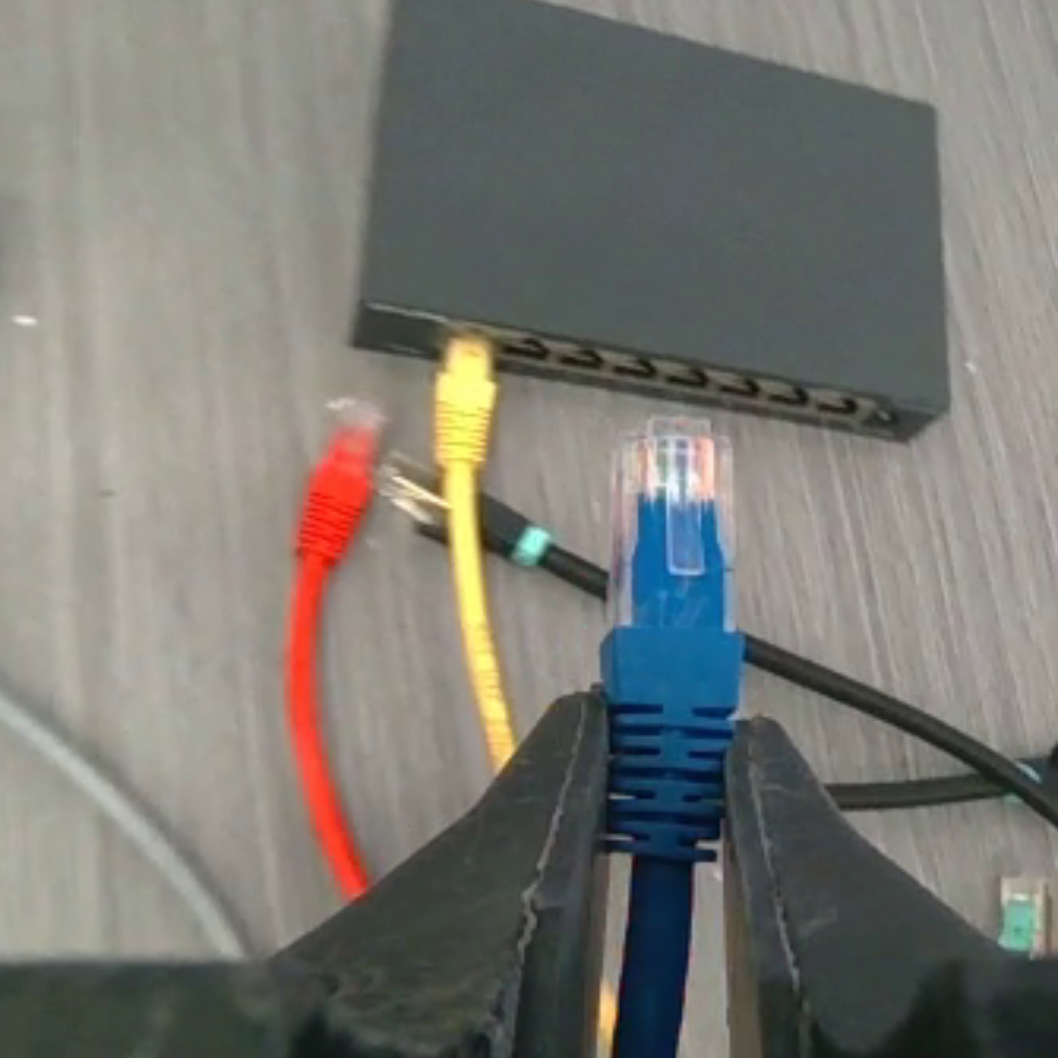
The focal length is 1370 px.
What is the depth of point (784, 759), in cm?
12.5
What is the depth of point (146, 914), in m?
0.290
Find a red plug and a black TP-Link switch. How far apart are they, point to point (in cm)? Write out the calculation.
Red plug: pixel (339, 481), depth ~ 32.2 cm
Black TP-Link switch: pixel (655, 200), depth ~ 35.8 cm
Difference across the image ~ 10.6 cm
Depth difference = 35.8 - 32.2 = 3.6 cm
Total distance = sqrt(difference across the image**2 + depth difference**2) = sqrt(10.6**2 + 3.6**2) = 11.2 cm
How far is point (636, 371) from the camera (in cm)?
35.8
